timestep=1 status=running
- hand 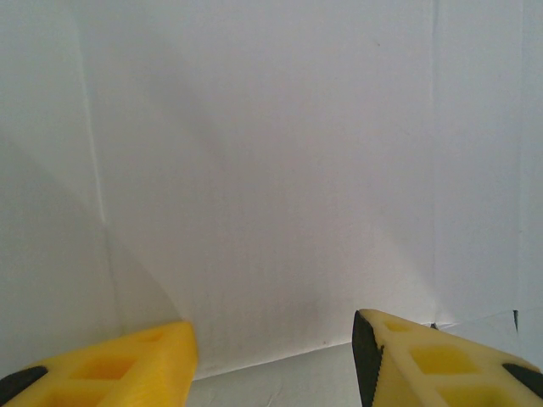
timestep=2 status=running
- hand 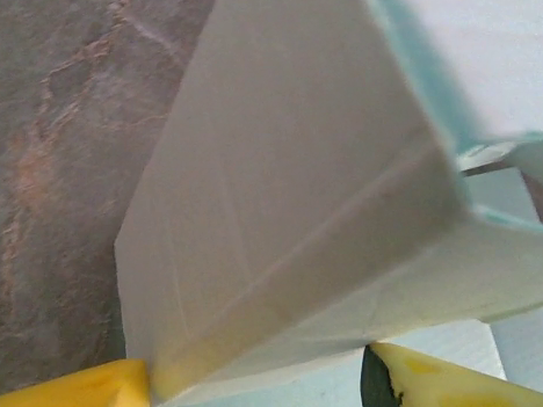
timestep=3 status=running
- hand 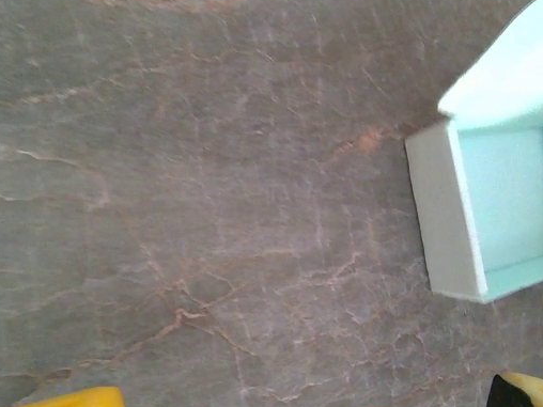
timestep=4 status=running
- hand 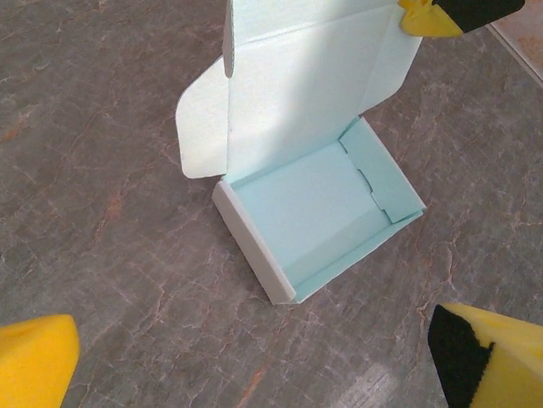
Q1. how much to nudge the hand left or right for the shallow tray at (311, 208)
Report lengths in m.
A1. 0.053 to the right

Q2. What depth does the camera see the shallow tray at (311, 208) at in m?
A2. 0.323

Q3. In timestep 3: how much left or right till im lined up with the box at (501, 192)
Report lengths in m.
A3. 0.141 to the right

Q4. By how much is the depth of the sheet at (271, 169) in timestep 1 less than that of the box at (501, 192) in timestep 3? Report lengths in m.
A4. 0.203

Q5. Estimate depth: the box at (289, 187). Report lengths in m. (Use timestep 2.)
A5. 0.053

